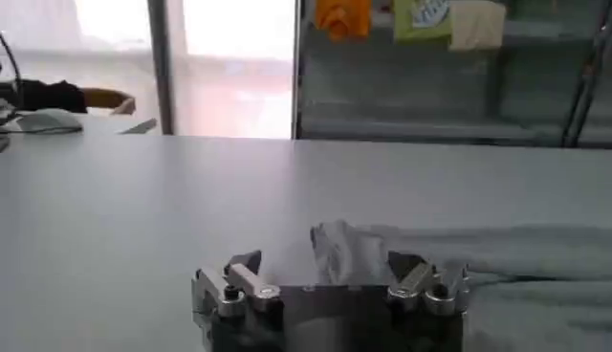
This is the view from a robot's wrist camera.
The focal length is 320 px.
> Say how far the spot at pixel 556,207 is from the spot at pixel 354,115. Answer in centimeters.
93.1 cm
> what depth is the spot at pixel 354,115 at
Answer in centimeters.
124.9 cm
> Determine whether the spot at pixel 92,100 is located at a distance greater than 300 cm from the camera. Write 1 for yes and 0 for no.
0
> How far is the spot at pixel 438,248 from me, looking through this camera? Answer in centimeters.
25.6 cm
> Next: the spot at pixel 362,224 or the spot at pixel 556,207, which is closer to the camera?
the spot at pixel 362,224
